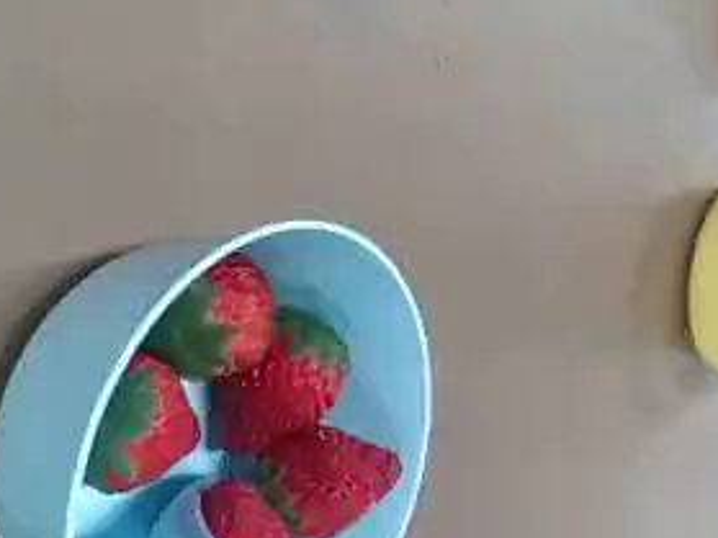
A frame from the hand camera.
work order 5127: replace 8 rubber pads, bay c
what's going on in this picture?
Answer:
a light blue container with several red strawberries in it sits on a plain greyish-beige surface, with part of something yellow at the right edge.
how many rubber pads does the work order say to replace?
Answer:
8 rubber pads
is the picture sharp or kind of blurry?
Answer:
it's kind of blurry and soft, with little fine detail.
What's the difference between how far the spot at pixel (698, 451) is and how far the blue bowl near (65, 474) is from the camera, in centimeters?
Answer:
about 36.8 centimetres
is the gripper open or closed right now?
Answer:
can't tell, since no gripper fingers are clearly visible in the photo.
